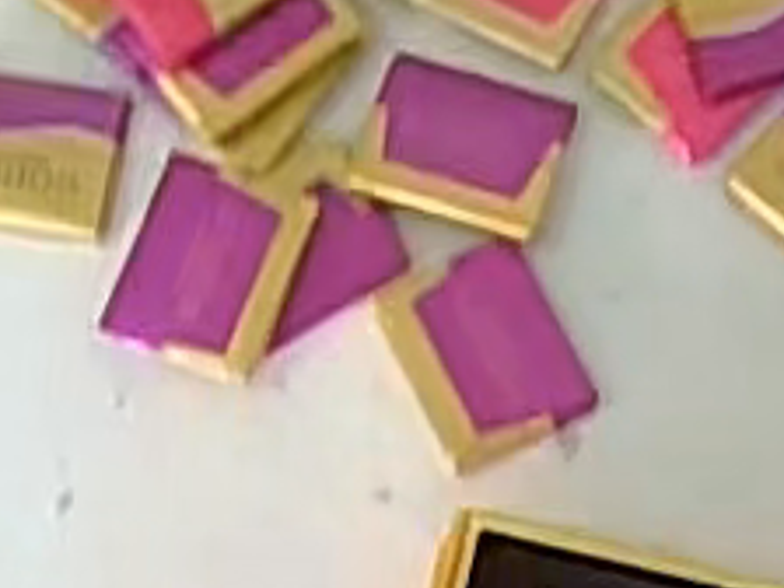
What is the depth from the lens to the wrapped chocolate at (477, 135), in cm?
42.2
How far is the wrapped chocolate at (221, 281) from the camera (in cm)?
41.7
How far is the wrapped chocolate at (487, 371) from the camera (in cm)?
41.5
